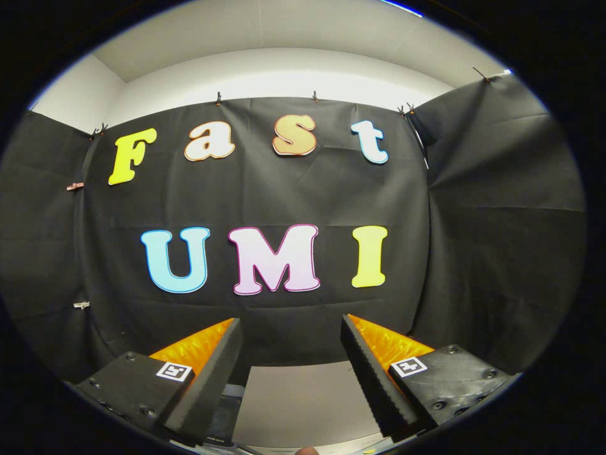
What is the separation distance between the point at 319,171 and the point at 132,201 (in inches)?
33.81

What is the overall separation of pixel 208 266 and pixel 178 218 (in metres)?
0.258

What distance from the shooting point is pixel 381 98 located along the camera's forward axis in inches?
38.31

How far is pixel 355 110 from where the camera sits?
0.924m

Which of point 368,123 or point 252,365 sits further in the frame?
point 368,123

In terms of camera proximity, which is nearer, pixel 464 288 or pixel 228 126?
pixel 464 288

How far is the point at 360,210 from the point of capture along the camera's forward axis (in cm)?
86.3

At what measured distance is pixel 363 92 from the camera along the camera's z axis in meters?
0.961

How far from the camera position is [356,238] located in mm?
843

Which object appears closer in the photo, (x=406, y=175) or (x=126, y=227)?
(x=126, y=227)

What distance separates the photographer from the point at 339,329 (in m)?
0.799

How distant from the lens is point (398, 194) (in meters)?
0.893

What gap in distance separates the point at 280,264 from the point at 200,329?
48.7cm

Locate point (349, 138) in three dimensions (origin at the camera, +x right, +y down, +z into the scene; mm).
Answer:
(229, -496, 899)

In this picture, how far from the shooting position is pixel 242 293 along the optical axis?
0.762 meters

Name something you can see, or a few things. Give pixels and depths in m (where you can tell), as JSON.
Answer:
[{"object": "square marker", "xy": [175, 370]}, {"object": "creased side cloth", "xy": [500, 240]}, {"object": "back cloth wall", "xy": [273, 195], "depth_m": 0.818}]

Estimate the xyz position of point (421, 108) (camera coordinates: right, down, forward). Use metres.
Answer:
(0.702, -0.802, 0.858)

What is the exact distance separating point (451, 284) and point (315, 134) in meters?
0.996
